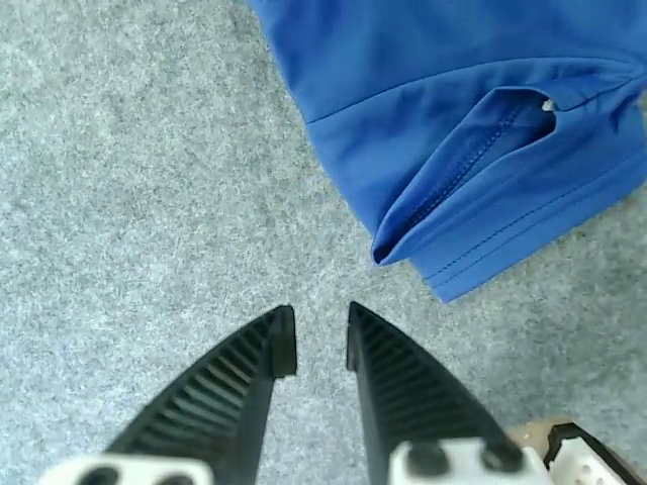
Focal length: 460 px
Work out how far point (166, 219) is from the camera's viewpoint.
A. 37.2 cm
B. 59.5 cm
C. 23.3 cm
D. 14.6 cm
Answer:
C
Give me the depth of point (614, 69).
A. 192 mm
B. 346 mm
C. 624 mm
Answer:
A
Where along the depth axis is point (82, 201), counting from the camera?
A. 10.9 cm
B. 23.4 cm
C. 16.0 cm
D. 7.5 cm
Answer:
B
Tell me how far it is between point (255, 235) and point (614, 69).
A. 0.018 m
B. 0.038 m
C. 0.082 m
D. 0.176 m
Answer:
D
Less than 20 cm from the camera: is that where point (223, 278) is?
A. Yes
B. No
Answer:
B
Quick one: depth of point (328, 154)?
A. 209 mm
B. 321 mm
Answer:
A
